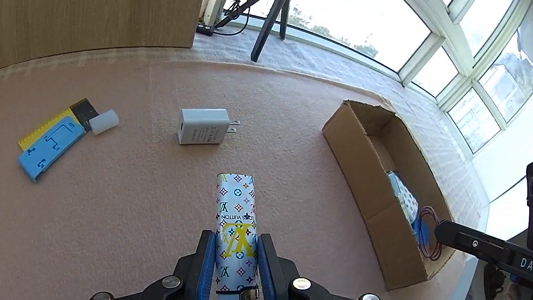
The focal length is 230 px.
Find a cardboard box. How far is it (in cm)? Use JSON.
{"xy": [369, 140], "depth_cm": 24.5}
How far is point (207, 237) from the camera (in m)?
0.112
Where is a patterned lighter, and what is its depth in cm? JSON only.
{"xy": [235, 205], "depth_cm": 12.9}
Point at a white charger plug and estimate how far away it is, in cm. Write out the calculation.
Location: (200, 125)
Edges: (178, 126), (229, 126)
Size in pixels = 229 - 178 = 51 px
Physical size ≈ 5.0 cm
Distance = focal length × physical size / size in pixels = 230 × 5.0 / 51 = 22.5 cm
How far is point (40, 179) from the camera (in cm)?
16.2
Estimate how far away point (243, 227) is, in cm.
12.3
